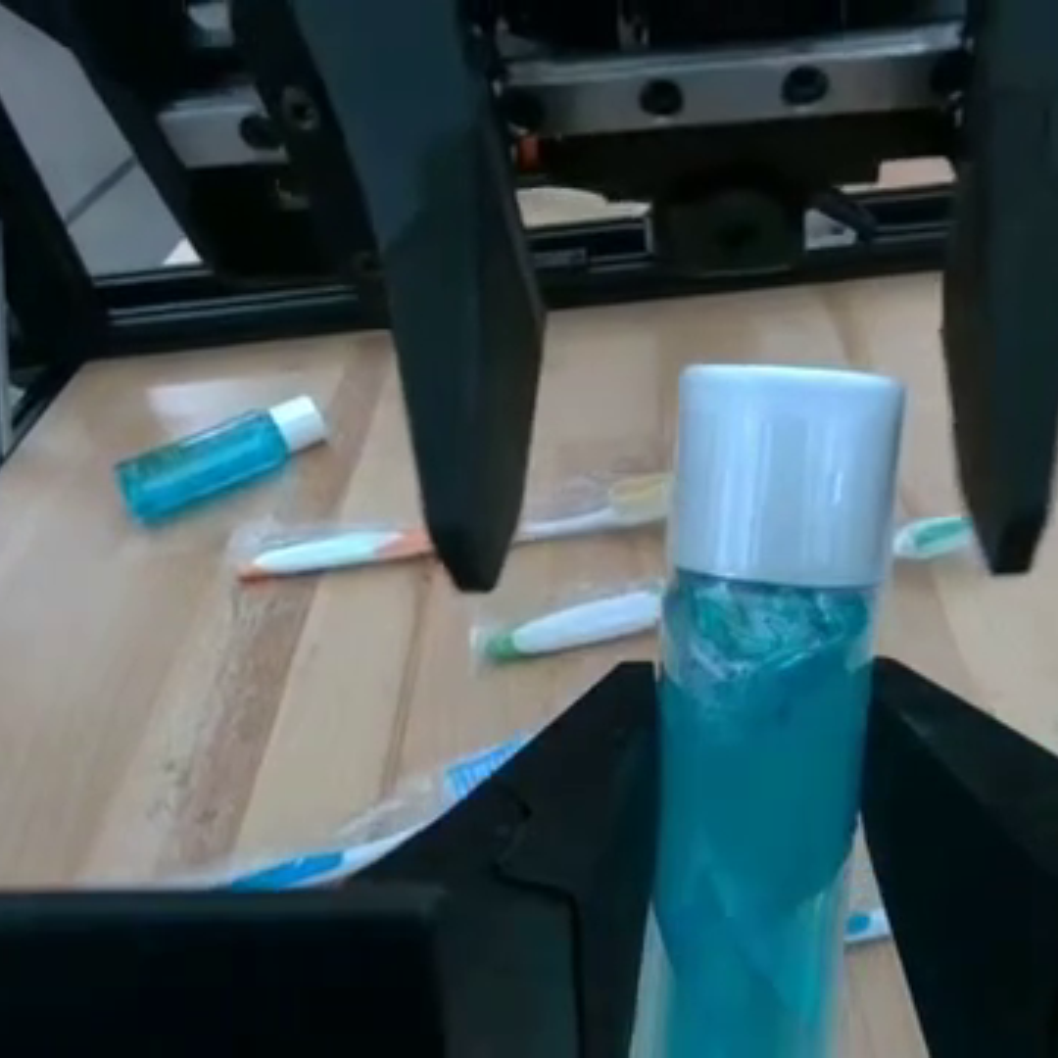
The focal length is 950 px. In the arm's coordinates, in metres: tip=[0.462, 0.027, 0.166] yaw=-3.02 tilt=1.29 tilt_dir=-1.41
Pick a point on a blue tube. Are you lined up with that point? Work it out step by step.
Blue tube: pixel (762, 642)
Spot straight below the gripper: (752, 695)
Error right in the image ≈ 0.001 m
Error up in the image ≈ -0.011 m (measured parallel to the ground, though from here the point appears above the landing spot)
Image right, in the arm's axes = (cos(yaw), sin(yaw)) = (cos(-3.02), sin(-3.02)) = (-0.993, -0.121)
Image up, in the arm's axes = (-sin(yaw), cos(yaw)) = (0.121, -0.993)
Move = error right · image right + error up · image up = 0.001 · (-0.993, -0.121) + (-0.011) · (0.121, -0.993) = (-0.002, 0.011) m
New position = tip + move = (0.462, 0.027) + (-0.002, 0.011) = (0.460, 0.038) m
Length of the move = √((-0.002)² + 0.011²) = 0.011 m
Lined up (within 0.02 m)? 0.011 < 0.02, so yes
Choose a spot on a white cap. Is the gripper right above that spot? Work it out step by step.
White cap: pixel (789, 430)
Spot straight below the gripper: (752, 695)
Error right in the image ≈ 0.005 m
Error up in the image ≈ -0.001 m
Image right, in the arm's axes = (cos(yaw), sin(yaw)) = (cos(-3.02), sin(-3.02)) = (-0.993, -0.121)
Image up, in the arm's axes = (-sin(yaw), cos(yaw)) = (0.121, -0.993)
Move = error right · image right + error up · image up = 0.005 · (-0.993, -0.121) + (-0.001) · (0.121, -0.993) = (-0.005, 0.000) m
New position = tip + move = (0.462, 0.027) + (-0.005, 0.000) = (0.457, 0.027) m
Length of the move = √((-0.005)² + 0.000²) = 0.005 m
Lined up (within 0.02 m)? 0.005 < 0.02, so yes
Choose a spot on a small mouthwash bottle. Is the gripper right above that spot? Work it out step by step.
Small mouthwash bottle: pixel (233, 454)
Spot straight below the gripper: (752, 695)
Error right in the image ≈ -0.218 m
Error up in the image ≈ 0.282 m
Image right, in the arm's axes = (cos(yaw), sin(yaw)) = (cos(-3.02), sin(-3.02)) = (-0.993, -0.121)
Image up, in the arm's axes = (-sin(yaw), cos(yaw)) = (0.121, -0.993)
Move = error right · image right + error up · image up = -0.218 · (-0.993, -0.121) + 0.282 · (0.121, -0.993) = (0.251, -0.254) m
New position = tip + move = (0.462, 0.027) + (0.251, -0.254) = (0.713, -0.227) m
Length of the move = √(0.251² + (-0.254)²) = 0.357 m
Lined up (within 0.02 m)? 0.357 ≥ 0.02, so no
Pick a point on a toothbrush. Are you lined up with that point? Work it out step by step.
Toothbrush: pixel (633, 509)
Spot straight below the gripper: (752, 695)
Error right in the image ≈ -0.041 m
Error up in the image ≈ 0.243 m
Image right, in the arm's axes = (cos(yaw), sin(yaw)) = (cos(-3.02), sin(-3.02)) = (-0.993, -0.121)
Image up, in the arm's axes = (-sin(yaw), cos(yaw)) = (0.121, -0.993)
Move = error right · image right + error up · image up = -0.041 · (-0.993, -0.121) + 0.243 · (0.121, -0.993) = (0.070, -0.236) m
New position = tip + move = (0.462, 0.027) + (0.070, -0.236) = (0.532, -0.209) m
Length of the move = √(0.070² + (-0.236)²) = 0.246 m
Lined up (within 0.02 m)? 0.246 ≥ 0.02, so no
